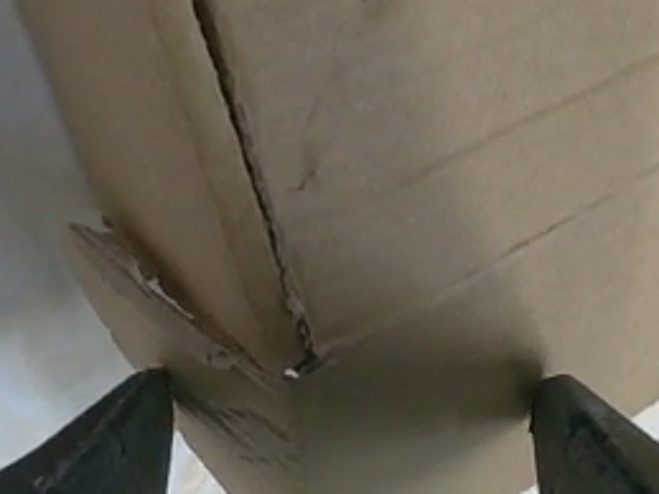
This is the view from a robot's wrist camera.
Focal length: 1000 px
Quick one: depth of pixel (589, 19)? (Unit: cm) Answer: 12 cm.
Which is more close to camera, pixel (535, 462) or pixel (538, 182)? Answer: Pixel (538, 182).
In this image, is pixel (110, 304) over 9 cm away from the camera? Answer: Yes.
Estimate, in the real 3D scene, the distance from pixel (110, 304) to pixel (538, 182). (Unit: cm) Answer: 7 cm.
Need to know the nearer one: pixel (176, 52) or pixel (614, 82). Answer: Pixel (176, 52).
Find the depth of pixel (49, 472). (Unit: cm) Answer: 11 cm.
